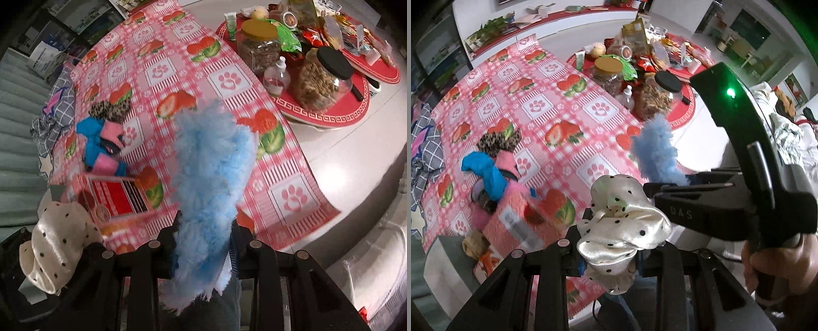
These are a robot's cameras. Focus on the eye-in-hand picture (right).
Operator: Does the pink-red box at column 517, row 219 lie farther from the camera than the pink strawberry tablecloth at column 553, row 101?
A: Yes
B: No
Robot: B
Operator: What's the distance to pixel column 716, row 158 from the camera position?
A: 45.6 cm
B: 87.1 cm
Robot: B
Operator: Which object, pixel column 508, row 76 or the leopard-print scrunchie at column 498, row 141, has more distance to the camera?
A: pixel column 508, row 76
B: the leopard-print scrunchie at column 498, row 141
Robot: A
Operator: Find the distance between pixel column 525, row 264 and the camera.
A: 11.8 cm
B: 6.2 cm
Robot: B
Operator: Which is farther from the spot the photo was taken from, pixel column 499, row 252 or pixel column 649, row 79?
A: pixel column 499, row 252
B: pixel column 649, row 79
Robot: B
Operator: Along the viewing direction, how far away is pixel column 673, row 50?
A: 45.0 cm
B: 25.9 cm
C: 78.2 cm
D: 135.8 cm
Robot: C
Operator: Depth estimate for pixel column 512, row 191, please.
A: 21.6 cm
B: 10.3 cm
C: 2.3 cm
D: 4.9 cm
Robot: A
